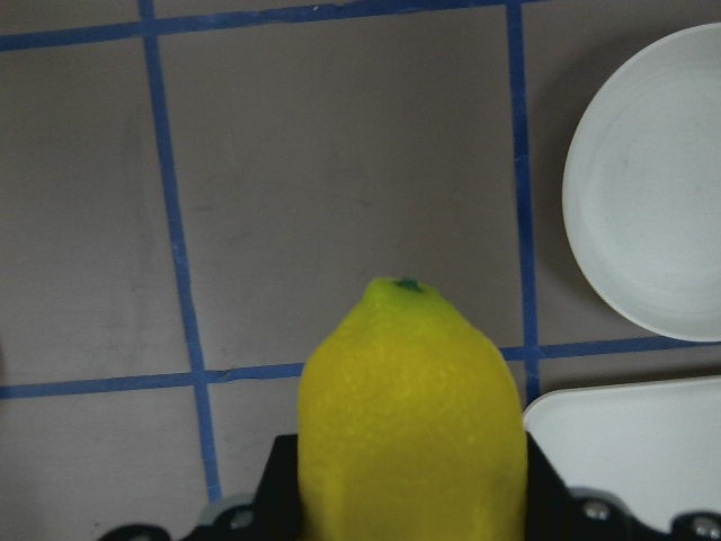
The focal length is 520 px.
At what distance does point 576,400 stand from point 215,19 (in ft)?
1.175

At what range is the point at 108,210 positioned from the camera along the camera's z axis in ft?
1.180

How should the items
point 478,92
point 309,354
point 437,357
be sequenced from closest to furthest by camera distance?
point 437,357 < point 478,92 < point 309,354

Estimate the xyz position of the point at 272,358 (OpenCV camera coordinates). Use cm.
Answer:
(-6.5, 6.3, 37.4)

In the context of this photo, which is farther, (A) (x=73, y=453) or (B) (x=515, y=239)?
(A) (x=73, y=453)

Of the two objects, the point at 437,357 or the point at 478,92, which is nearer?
the point at 437,357

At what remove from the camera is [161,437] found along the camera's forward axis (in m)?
0.384

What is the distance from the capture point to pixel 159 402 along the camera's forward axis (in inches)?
14.97

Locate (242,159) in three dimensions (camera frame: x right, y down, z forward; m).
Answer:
(-0.081, -0.075, 0.353)

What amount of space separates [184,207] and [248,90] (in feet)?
0.295

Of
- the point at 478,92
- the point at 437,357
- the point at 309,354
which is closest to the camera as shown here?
the point at 437,357

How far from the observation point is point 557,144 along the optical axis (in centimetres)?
35.0

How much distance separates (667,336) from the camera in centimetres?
35.0

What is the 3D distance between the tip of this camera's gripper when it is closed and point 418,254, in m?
0.215

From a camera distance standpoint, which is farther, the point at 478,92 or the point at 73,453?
the point at 73,453

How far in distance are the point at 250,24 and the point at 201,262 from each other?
0.161m

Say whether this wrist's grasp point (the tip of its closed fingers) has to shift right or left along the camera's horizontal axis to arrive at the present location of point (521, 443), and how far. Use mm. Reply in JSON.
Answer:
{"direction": "right", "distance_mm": 27}

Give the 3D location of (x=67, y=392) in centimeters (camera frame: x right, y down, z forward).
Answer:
(-21.5, 8.9, 38.0)

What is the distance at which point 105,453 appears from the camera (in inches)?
15.23

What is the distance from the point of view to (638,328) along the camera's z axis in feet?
1.210

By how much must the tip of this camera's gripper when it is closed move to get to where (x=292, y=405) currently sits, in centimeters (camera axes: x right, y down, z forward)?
(-6.3, 4.0, 21.9)

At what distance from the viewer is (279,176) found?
35.5cm

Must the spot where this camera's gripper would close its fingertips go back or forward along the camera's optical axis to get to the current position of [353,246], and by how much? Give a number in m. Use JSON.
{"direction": "forward", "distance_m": 0.201}

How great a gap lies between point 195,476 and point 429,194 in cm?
26.8

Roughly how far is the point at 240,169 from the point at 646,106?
0.270 meters

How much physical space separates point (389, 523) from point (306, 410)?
3.3cm

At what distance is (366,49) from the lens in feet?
1.121
